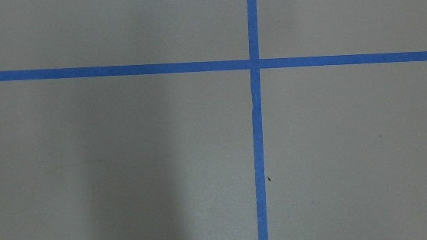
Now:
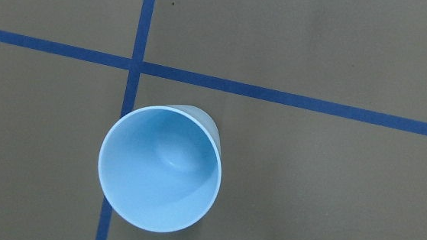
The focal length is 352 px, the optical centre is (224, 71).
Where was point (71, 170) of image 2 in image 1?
out of view
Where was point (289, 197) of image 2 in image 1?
[3, 155]
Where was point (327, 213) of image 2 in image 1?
[37, 159]
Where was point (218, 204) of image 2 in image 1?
out of view
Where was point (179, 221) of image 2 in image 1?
out of view
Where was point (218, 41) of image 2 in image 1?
out of view
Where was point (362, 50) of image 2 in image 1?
[30, 24]
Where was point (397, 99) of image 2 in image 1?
[67, 54]
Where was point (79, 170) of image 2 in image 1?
out of view
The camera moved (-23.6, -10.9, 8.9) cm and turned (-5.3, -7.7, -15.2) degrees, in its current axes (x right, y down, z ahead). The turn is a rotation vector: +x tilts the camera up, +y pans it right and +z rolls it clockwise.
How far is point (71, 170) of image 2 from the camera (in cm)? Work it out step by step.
In image 1: out of view, so can't triangulate
Depth ≈ 30.9 cm
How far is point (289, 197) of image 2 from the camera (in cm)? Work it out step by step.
In image 1: (3, 155)
Lens distortion: small
Without the rotation = (3, 155) rotated by (5.3, 7.7, 15.2) degrees = (57, 67)
Shift in x = 57 − 289 = -232 px
Pixels from centre = 57 − 224 = -167 px
Depth = (focal length × move right − pixels from centre × move ahead) ÷ shift = (352 × (-23.6) − (-167) × 8.9) ÷ (-232) = (-8307.2 − (-1486.3)) ÷ (-232) = -6820.9 ÷ (-232) = 29.4 cm
